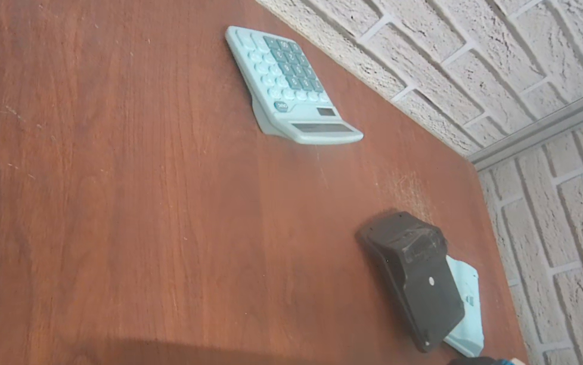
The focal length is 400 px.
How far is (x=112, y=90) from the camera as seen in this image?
0.306 metres

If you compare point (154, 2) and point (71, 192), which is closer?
point (71, 192)

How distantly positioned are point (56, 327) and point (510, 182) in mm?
869

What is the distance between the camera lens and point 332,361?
357 millimetres

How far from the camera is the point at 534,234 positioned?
0.807 metres

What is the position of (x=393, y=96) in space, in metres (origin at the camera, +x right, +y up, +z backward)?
(0.164, 0.125, -0.746)

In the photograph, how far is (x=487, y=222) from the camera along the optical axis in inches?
31.71

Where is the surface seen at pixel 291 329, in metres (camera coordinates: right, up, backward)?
(-0.001, -0.121, -0.336)

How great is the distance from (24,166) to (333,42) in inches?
19.20

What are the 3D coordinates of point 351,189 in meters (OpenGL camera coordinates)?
(0.068, -0.013, -0.505)

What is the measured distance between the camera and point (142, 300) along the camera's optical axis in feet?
0.815

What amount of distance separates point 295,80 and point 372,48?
0.769ft

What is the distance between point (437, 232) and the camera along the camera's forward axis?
0.515 meters

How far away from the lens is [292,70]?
18.84 inches

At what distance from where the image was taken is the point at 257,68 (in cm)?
42.7

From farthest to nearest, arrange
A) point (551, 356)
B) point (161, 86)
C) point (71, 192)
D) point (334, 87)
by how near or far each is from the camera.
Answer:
point (551, 356), point (334, 87), point (161, 86), point (71, 192)

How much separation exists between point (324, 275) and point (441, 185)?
0.387m

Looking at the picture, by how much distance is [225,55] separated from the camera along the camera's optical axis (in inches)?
16.97

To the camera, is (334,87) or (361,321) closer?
(361,321)

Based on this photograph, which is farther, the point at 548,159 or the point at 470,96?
the point at 548,159

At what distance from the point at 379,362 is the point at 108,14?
0.391m

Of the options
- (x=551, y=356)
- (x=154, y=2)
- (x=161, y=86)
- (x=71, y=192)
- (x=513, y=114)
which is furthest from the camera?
(x=513, y=114)

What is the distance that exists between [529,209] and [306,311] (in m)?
0.637
